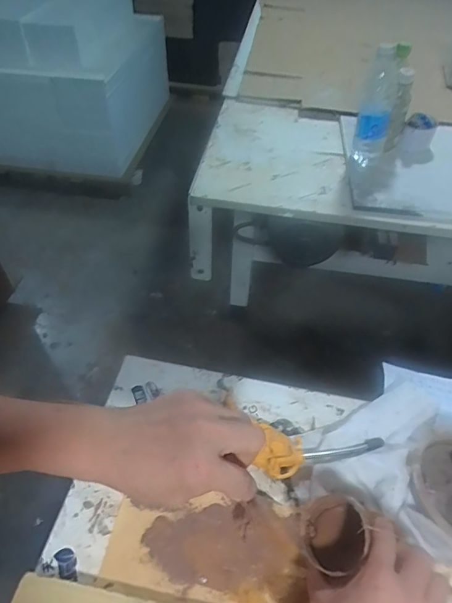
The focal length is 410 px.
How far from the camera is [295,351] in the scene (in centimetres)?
168.1

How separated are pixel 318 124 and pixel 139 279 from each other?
3.529 feet

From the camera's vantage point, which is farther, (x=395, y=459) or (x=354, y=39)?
(x=354, y=39)

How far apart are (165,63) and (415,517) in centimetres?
267.0

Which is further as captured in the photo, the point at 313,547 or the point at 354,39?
the point at 354,39

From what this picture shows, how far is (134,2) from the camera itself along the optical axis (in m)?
2.20

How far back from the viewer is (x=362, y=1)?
4.913ft

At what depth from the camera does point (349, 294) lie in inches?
63.24

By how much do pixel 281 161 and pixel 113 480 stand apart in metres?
0.76

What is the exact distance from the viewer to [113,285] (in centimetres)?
177.3

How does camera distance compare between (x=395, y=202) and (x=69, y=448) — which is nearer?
(x=69, y=448)

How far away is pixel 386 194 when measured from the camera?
0.80m

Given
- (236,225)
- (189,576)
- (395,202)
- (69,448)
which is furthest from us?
(236,225)

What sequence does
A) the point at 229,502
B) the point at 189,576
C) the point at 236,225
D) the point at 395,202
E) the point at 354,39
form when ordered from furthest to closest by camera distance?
the point at 354,39 → the point at 236,225 → the point at 395,202 → the point at 229,502 → the point at 189,576

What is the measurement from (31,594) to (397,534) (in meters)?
0.35

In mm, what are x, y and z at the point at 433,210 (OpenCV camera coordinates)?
(393, -173, 778)

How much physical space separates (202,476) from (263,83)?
3.582 ft

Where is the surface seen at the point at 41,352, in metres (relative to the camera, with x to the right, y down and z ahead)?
(-0.731, 0.201, 1.620)

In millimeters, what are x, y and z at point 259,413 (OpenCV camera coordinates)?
(42, 140, 511)

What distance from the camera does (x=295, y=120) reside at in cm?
100.1

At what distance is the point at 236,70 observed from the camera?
45.33 inches

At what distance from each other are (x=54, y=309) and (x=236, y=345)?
0.77 metres

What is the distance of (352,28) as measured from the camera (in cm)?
152.7
